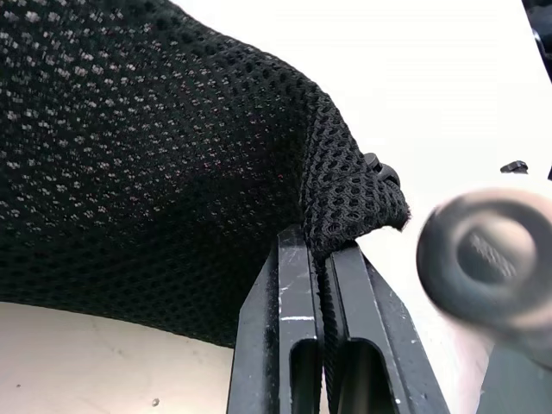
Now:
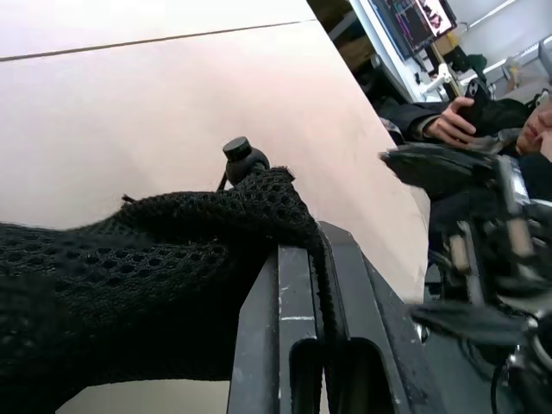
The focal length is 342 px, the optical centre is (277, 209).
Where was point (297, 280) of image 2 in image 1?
on the gripper
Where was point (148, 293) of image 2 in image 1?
on the gripper
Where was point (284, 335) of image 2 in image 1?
on the gripper
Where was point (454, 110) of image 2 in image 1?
out of view
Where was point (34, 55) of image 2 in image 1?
out of view
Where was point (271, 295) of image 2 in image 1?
on the gripper
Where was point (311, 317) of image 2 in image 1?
on the gripper
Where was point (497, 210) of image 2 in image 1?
out of view
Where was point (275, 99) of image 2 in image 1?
out of view
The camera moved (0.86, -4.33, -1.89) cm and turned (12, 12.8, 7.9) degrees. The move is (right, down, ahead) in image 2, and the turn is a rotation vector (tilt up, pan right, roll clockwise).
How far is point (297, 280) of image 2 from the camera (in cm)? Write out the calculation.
Match in image 1: it moves with the camera, so can't triangulate
Depth ≈ 6.6 cm
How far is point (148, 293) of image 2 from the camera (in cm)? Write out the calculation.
Match in image 1: it moves with the camera, so can't triangulate
Depth ≈ 7.3 cm
